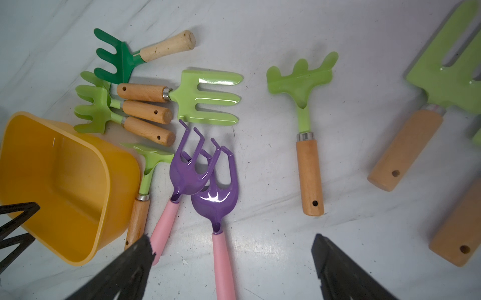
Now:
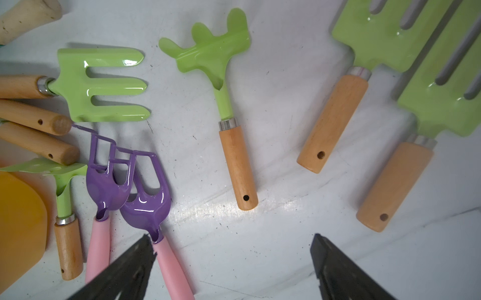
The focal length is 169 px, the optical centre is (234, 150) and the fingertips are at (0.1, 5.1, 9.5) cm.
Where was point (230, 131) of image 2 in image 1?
[308, 142]
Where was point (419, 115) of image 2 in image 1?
out of view
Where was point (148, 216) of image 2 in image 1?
[215, 208]
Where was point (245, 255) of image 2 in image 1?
[298, 270]
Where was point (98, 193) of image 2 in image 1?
[179, 178]
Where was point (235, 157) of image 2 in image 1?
[310, 164]
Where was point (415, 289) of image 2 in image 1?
out of view
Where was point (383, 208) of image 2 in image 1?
[462, 240]
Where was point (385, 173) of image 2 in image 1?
[462, 205]
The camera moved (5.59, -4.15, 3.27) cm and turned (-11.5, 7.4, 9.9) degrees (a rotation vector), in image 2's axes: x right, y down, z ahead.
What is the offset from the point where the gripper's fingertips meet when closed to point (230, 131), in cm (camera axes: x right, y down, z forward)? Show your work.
In image 1: (308, 142)
Lens distortion: small
Without the rotation = (308, 142) rotated by (11.5, -7.4, -9.9) degrees = (280, 98)
Disparity in x = 280 - 230 = 50 px
Pixels from centre = 280 - 234 = 46 px
Depth = (focal length * move right - pixels from centre * move ahead) / disparity = (169 * 5.59 - 46 * 3.27) / 50 = (944.71 - 150.42) / 50 = 794.29 / 50 = 15.9 cm
Right of the camera ≈ -0.4 cm
Down from the camera ≈ -1.6 cm
Offset = (right, down, depth) - fingertips = (-0.4, -1.6, 15.9) - (0.1, 5.1, 9.5) = (-0.5, -6.7, 6.4) cm
Would closing now pinch that exact spot? no
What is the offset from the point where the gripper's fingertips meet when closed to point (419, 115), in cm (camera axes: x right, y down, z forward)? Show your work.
In image 1: out of view, so can't triangulate
Estimated depth ≈ 14.5 cm
Right of the camera ≈ 16.0 cm
Down from the camera ≈ -2.8 cm
Offset = (right, down, depth) - fingertips = (16.0, -2.8, 14.5) - (0.1, 5.1, 9.5) = (15.9, -7.9, 5.0) cm
Would closing now pinch that exact spot? no
